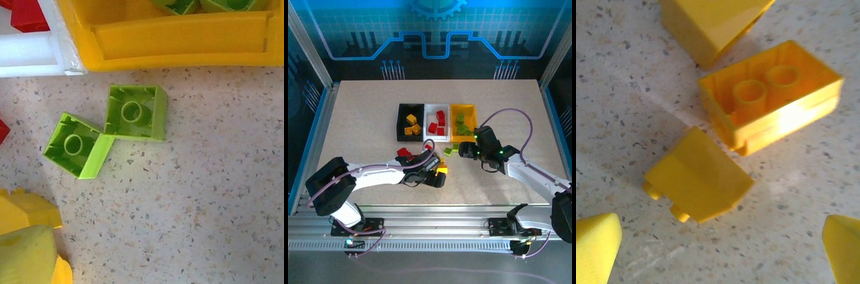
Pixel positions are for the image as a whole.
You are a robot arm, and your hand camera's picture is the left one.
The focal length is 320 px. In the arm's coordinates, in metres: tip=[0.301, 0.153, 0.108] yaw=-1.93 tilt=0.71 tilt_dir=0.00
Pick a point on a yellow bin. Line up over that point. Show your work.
Yellow bin: pixel (181, 41)
Where the gripper would land: (219, 215)
Offset right in the image: about -0.010 m
Offset up in the image: about 0.091 m
Image right, in the arm's axes = (cos(yaw), sin(yaw)) = (cos(-1.93), sin(-1.93)) = (-0.352, -0.936)
Image up, in the arm's axes = (-sin(yaw), cos(yaw)) = (0.936, -0.352)
Move = offset right * image right + offset up * image up = -0.010 * (-0.352, -0.936) + 0.091 * (0.936, -0.352) = (0.089, -0.023) m
Target = tip + move = (0.301, 0.153) + (0.089, -0.023) = (0.390, 0.130) m
Distance to move = sqrt(0.089^2 + (-0.023)^2) = 0.092 m
Lined up before the move (within 0.02 m)? 0.092 >= 0.02, so no
